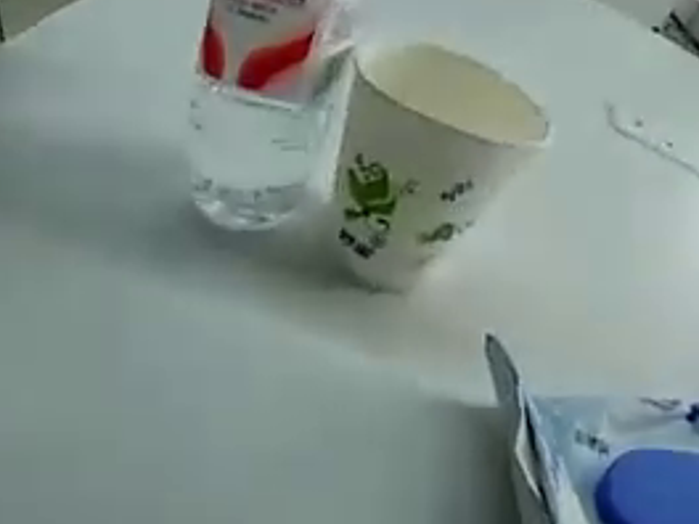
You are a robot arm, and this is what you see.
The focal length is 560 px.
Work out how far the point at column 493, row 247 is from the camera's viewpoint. Close to 26.2cm.
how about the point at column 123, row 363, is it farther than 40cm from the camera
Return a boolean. false
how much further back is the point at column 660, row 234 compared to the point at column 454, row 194 Estimated 13.1cm.
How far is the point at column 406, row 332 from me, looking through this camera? Looks like 21.2cm.
